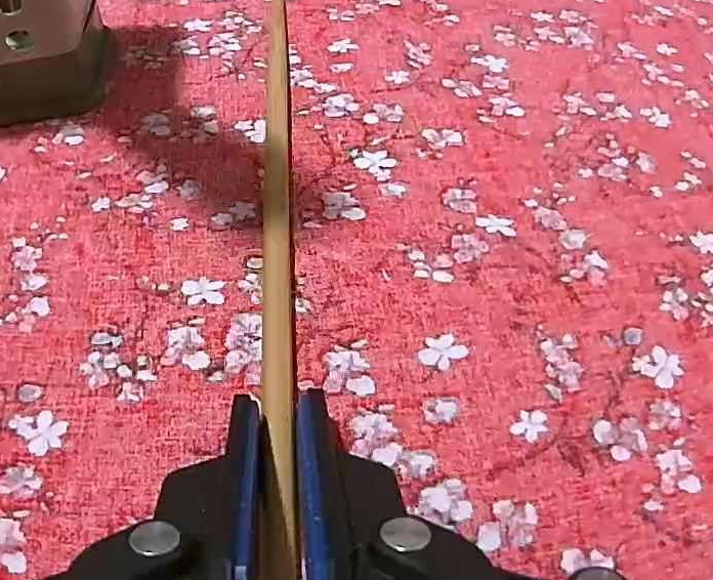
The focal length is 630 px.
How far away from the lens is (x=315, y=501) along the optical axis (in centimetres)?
8.9

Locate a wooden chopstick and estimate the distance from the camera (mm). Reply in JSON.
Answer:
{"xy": [278, 207], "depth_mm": 164}

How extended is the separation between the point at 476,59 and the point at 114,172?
0.136 m

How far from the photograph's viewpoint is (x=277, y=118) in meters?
0.188

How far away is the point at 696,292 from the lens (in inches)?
6.18

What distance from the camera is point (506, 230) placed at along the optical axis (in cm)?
16.8

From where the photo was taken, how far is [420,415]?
0.133 m

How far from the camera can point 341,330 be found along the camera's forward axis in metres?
0.146

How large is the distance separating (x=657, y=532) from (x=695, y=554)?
1.1cm

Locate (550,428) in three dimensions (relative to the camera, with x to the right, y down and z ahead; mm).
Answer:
(43, 30, 132)

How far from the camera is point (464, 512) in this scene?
0.120 metres

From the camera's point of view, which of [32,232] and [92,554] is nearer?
[92,554]

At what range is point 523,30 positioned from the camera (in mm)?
238

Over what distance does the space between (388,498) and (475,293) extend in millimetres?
73

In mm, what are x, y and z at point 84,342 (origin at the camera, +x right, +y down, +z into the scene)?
(-63, 13, 139)

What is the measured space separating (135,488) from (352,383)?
5.1 centimetres

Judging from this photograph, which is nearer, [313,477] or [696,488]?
[313,477]

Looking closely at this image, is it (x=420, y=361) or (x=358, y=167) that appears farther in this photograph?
(x=358, y=167)
